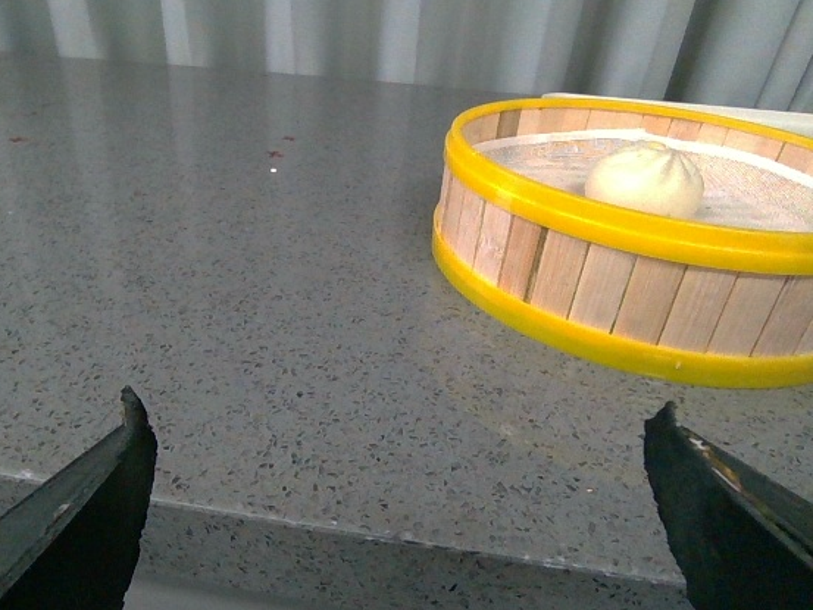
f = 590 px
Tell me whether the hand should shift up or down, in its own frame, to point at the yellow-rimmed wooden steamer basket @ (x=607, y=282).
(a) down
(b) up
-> (a)
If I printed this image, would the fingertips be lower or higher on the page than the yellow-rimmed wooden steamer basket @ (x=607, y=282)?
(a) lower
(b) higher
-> (a)
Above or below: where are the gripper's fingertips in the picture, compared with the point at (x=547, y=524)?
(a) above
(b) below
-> (a)
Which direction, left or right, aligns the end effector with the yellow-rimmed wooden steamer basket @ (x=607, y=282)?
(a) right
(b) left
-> (a)
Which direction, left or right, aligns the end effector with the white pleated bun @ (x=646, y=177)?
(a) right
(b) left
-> (a)
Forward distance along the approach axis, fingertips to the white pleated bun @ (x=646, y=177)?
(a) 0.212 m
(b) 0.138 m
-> (a)
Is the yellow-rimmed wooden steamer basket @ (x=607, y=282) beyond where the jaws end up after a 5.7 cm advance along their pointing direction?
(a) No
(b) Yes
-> (b)
